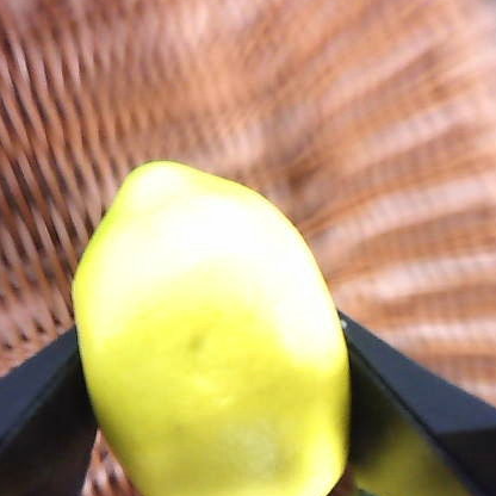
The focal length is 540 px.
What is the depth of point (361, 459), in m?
0.104
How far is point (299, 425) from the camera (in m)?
0.093
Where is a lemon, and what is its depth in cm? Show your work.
Pixel: (215, 341)
Endpoints: (78, 330), (342, 330)
Size in the image = 342 - 78 = 264 px
True size ~ 4.9 cm
Depth = focal length * true size / size in the image = 540 * 4.9 / 264 = 10.0 cm
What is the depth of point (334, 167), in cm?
18.2
